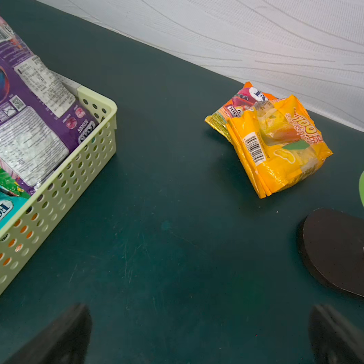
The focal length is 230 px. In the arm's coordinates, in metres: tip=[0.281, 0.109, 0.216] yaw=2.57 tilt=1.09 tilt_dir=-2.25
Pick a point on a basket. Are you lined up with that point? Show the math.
Basket: at (74, 171)
Going straight down, the gripper lands at: (161, 346)
Gap right in the picture ≈ -0.129 m
Gap up in the picture ≈ 0.165 m
Picture right, in the arm's axes = (cos(yaw), sin(yaw)) = (cos(2.57), sin(2.57)) = (-0.841, 0.541)
Picture up, in the arm's axes = (-sin(yaw), cos(yaw)) = (-0.541, -0.841)
Move = gap right × picture right + gap up × picture up = -0.129 × (-0.841, 0.541) + 0.165 × (-0.541, -0.841) = (0.019, -0.209) m
Goal = tip + move = (0.281, 0.109) + (0.019, -0.209) = (0.300, -0.100) m
Distance to move = √(0.019² + (-0.209)²) = 0.210 m
Lined up (within 0.02 m)? 0.210 ≥ 0.02, so no
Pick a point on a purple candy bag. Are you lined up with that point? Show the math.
Purple candy bag: at (4, 95)
Going straight down, the gripper lands at: (161, 346)
Gap right in the picture ≈ -0.191 m
Gap up in the picture ≈ 0.195 m
Picture right, in the arm's axes = (cos(yaw), sin(yaw)) = (cos(2.57), sin(2.57)) = (-0.841, 0.541)
Picture up, in the arm's axes = (-sin(yaw), cos(yaw)) = (-0.541, -0.841)
Move = gap right × picture right + gap up × picture up = -0.191 × (-0.841, 0.541) + 0.195 × (-0.541, -0.841) = (0.055, -0.267) m
Goal = tip + move = (0.281, 0.109) + (0.055, -0.267) = (0.336, -0.158) m
Distance to move = √(0.055² + (-0.267)²) = 0.273 m
Lined up (within 0.02 m)? 0.273 ≥ 0.02, so no
